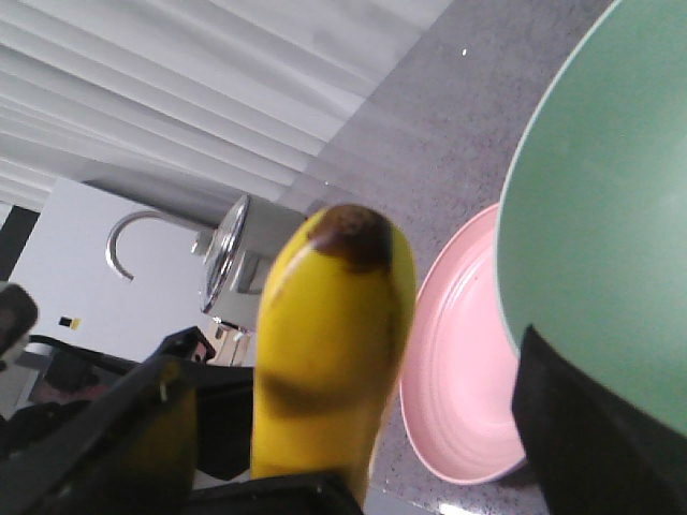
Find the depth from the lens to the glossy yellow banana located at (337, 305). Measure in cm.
10.2 cm
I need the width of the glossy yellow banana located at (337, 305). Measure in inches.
1.3 in
